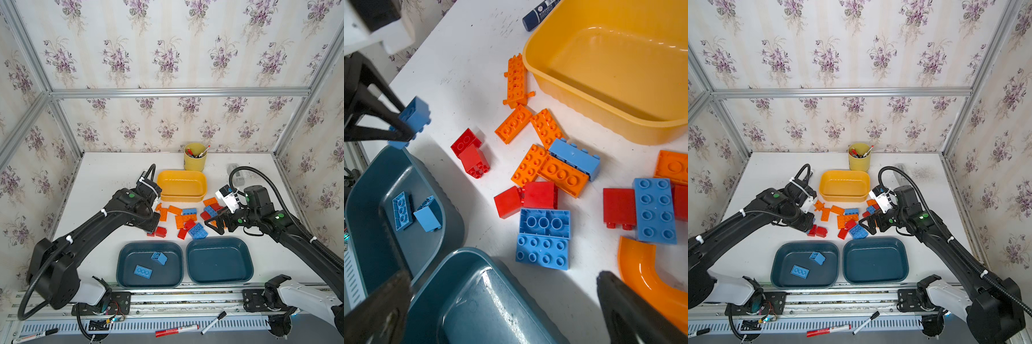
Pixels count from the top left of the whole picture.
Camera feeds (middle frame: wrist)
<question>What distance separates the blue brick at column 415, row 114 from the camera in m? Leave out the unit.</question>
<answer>0.240</answer>
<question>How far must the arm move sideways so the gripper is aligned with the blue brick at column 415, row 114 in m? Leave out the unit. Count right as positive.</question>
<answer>-0.104</answer>
